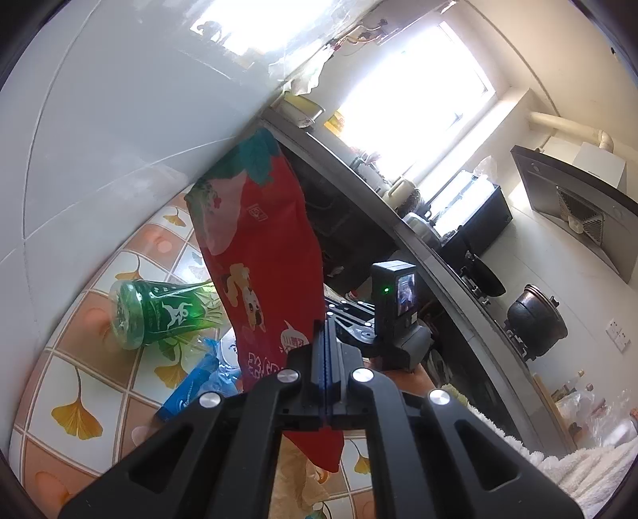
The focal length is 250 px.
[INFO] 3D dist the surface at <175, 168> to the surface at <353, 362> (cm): 48
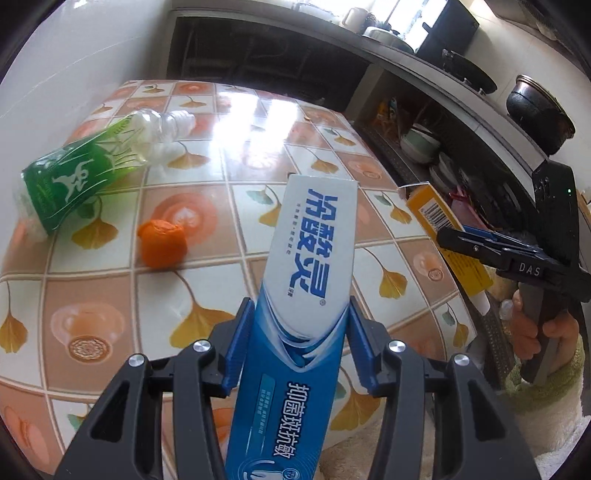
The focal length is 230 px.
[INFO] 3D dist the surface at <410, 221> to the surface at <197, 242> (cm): 30
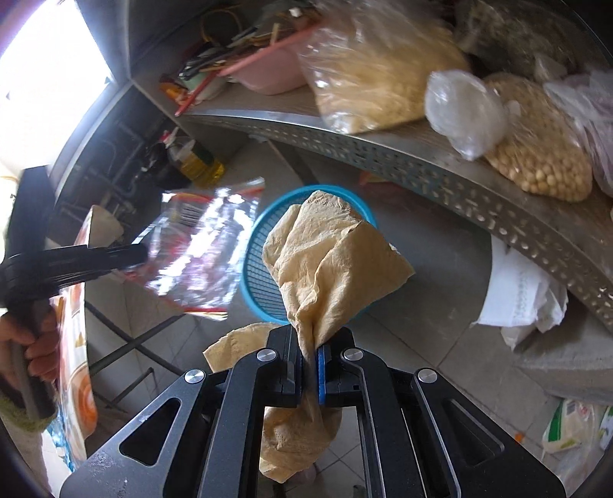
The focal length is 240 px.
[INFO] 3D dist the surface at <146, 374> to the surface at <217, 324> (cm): 46
